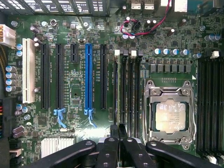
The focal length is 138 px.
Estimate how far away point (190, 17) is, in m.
0.201
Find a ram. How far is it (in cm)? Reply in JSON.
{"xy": [117, 91], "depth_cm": 19.5}
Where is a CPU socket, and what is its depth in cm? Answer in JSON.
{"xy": [169, 112], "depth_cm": 19.6}
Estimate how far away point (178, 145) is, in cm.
20.2
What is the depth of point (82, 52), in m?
0.196
